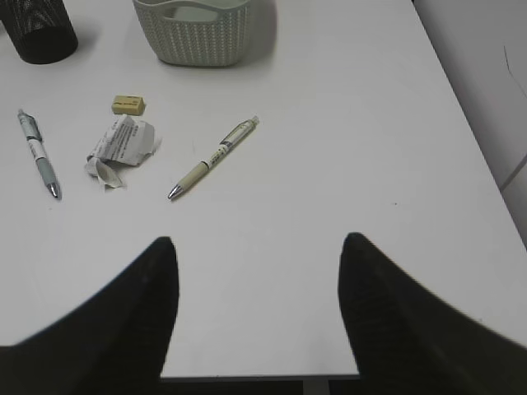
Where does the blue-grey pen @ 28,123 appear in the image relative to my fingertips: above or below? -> Above
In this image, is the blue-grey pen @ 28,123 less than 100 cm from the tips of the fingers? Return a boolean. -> True
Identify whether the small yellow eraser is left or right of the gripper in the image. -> left
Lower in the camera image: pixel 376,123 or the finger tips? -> The finger tips
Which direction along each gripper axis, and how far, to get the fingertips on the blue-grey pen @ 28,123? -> 25.2 cm left, 5.4 cm down and 34.7 cm forward
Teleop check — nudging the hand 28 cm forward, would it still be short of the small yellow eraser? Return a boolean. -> True
